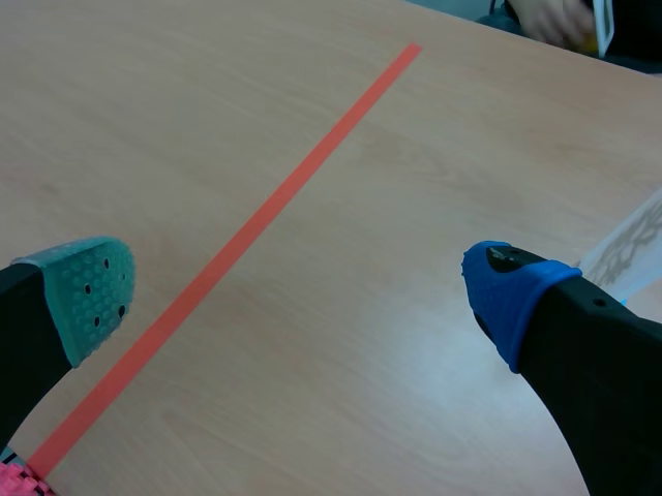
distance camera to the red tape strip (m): 0.292
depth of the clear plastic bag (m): 0.261
